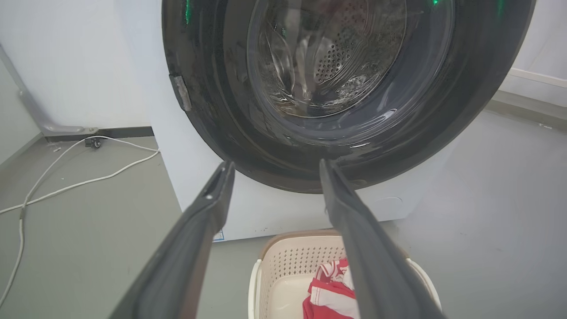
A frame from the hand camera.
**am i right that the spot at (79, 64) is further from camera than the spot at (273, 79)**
yes

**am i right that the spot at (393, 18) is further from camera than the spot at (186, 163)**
no

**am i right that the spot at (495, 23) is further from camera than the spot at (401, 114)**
no

